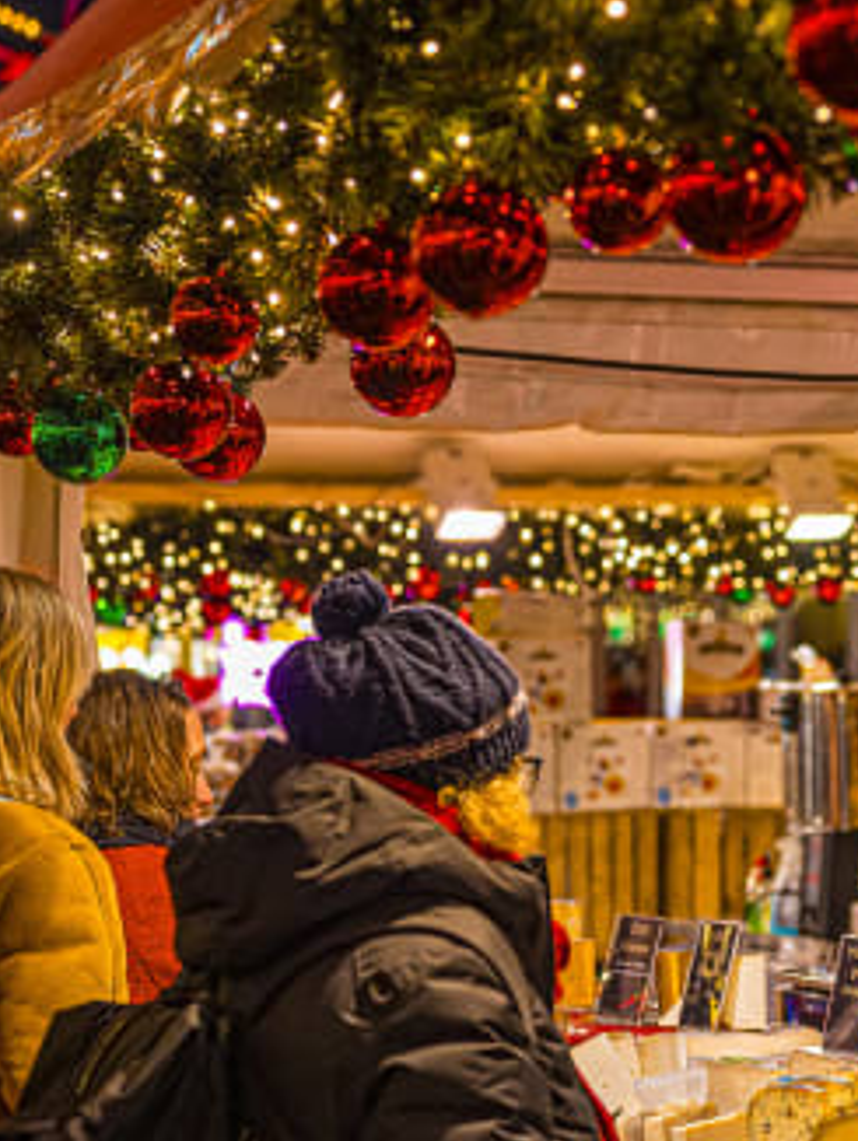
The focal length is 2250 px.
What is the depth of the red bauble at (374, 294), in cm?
251.0
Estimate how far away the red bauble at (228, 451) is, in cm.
350.1
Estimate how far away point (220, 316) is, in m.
2.961
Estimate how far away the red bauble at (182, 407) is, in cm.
324.6
